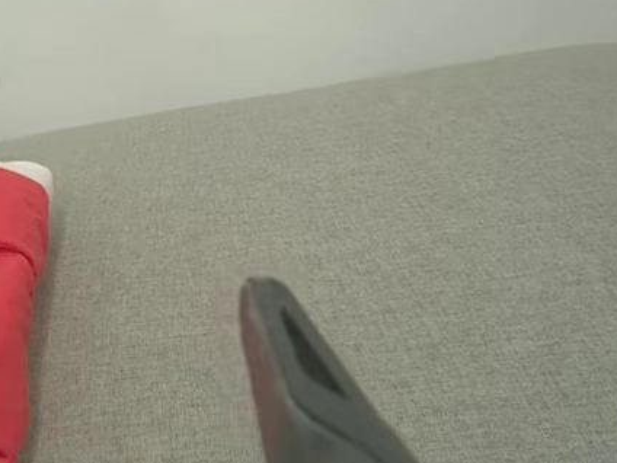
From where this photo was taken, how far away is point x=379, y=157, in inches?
14.7 inches
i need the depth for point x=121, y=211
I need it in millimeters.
339 millimeters
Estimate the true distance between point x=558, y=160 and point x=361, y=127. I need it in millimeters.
98 millimeters
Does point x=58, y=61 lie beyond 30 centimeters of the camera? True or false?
true
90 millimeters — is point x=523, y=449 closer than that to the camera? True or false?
false
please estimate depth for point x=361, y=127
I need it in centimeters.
41.0 centimeters
